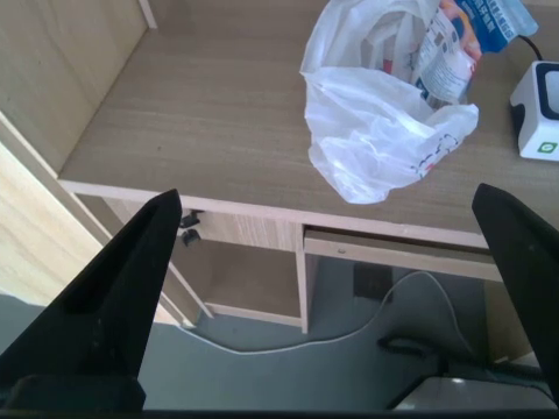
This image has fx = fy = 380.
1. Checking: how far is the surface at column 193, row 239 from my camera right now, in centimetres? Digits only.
52.9
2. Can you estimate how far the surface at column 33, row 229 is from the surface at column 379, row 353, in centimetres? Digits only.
81.6
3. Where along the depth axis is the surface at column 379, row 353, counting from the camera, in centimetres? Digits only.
98.9
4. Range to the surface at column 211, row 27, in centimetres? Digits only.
64.8
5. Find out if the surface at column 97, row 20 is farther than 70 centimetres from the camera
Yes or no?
No.
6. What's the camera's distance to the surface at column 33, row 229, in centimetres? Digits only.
60.6
